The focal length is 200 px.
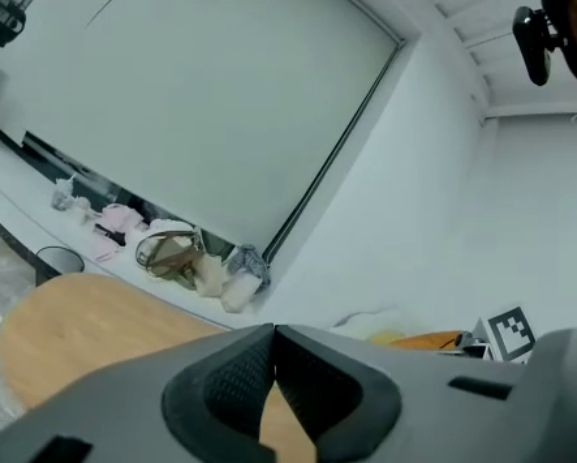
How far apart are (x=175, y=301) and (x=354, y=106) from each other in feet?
4.975

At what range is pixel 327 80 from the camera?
3.349ft

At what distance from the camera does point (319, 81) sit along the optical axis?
1.009 m

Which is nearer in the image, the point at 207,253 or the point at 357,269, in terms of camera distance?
the point at 207,253

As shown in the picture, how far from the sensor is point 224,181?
100.7 centimetres

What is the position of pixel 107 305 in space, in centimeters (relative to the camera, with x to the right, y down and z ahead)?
(-51.3, 21.7, 41.0)

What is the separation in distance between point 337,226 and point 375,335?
2.363 feet

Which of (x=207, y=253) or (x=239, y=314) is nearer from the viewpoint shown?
(x=207, y=253)

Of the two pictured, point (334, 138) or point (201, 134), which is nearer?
point (201, 134)

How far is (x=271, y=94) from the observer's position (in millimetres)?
947

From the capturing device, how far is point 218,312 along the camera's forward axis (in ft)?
2.852

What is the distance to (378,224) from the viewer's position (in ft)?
3.545

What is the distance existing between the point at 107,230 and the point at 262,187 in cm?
83.9

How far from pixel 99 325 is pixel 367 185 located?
3.969 ft

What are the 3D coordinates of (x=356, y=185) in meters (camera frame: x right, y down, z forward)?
(0.347, -0.232, 0.974)

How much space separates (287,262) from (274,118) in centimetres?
79.0

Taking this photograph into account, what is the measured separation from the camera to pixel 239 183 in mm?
1037

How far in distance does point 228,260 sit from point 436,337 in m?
1.129

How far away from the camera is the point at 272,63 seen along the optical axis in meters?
0.894

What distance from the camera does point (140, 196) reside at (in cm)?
86.6

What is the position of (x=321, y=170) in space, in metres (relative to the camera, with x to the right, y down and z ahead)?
(0.203, -0.376, 1.177)
